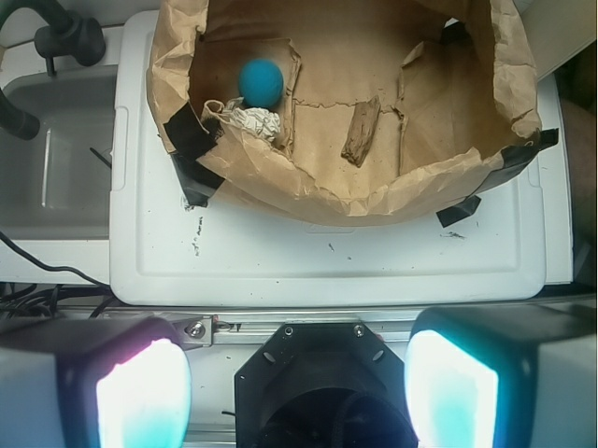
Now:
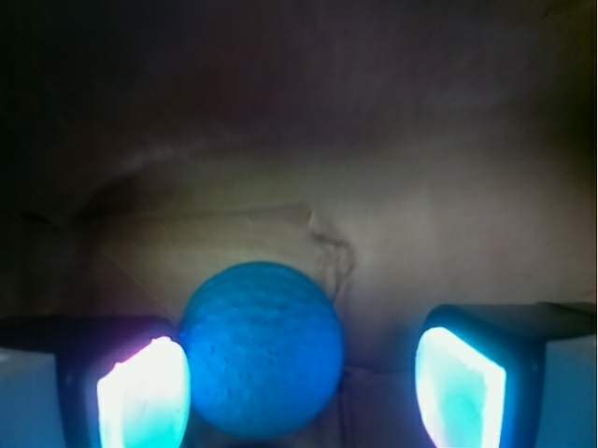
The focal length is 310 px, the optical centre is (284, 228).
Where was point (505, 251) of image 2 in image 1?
[337, 64]
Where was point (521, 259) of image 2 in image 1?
[343, 67]
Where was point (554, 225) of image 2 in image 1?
[356, 58]
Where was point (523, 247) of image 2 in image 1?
[344, 64]
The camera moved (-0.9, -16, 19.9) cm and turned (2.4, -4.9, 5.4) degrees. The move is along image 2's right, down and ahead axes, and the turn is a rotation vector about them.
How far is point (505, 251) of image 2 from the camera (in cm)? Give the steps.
Match in image 1: (337, 64)
Lens distortion: too large to triangulate
Estimated depth ≈ 9.6 cm
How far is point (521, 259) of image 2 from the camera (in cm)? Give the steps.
Match in image 1: (343, 67)
Lens distortion: too large to triangulate
Estimated depth ≈ 9.5 cm
